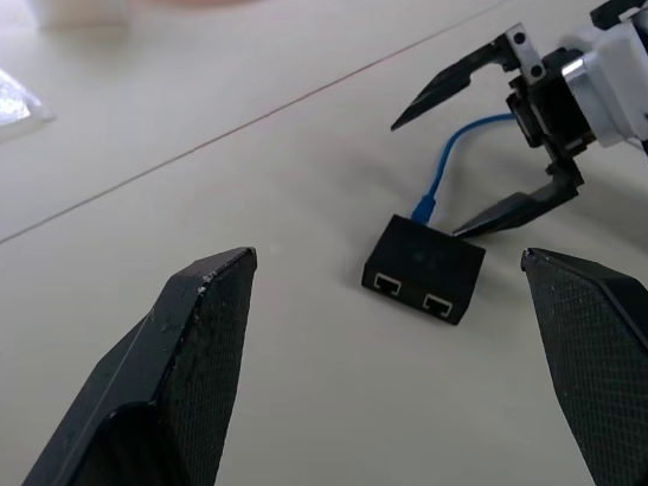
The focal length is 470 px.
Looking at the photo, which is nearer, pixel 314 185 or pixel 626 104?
pixel 626 104

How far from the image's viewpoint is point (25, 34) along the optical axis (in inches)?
15.47

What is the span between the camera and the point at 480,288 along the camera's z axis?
0.247m

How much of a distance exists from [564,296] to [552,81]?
0.189m

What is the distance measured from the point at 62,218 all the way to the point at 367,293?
0.556 ft

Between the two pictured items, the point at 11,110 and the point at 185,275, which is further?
the point at 11,110

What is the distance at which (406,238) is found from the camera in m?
0.246

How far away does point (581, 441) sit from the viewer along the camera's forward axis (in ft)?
0.250

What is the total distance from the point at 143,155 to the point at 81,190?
44 mm

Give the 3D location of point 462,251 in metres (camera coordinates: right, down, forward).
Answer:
(0.073, 0.005, 0.243)

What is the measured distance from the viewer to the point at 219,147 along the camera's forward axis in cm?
30.9

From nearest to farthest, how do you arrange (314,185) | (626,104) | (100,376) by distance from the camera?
(100,376), (626,104), (314,185)

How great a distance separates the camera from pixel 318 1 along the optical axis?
1.626 ft

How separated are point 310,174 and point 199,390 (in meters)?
0.236

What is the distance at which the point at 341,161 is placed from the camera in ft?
1.005

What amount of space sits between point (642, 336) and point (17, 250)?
0.267 metres

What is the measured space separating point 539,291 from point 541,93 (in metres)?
0.178

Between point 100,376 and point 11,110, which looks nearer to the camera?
point 100,376

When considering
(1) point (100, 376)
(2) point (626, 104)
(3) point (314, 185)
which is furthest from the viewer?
(3) point (314, 185)

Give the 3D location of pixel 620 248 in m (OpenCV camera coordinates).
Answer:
(0.177, 0.003, 0.270)

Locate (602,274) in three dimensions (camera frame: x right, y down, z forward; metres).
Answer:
(0.047, 0.005, 0.077)

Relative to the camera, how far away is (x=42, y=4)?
1.291 feet

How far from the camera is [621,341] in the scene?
66mm
